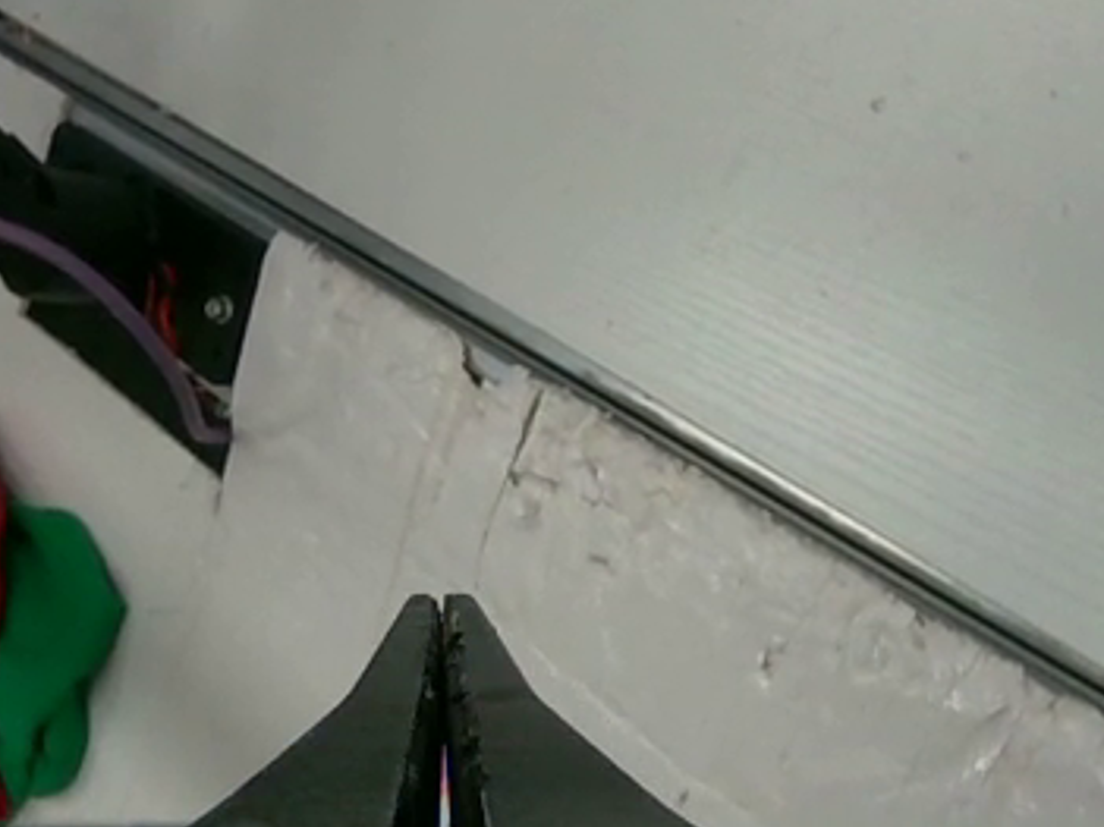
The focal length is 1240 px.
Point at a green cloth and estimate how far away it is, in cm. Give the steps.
Pixel: (67, 608)
Edge pixels: (39, 793), (70, 515)
Span in the image = √((70 − 39)² + (793 − 515)²) = 280 px
Physical span ≈ 15.2 cm
Depth = focal length × physical span / span in the image = 1240 × 15.2 / 280 = 67.3 cm
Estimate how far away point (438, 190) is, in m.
0.492
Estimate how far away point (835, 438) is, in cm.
38.1
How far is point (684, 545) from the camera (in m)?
0.409
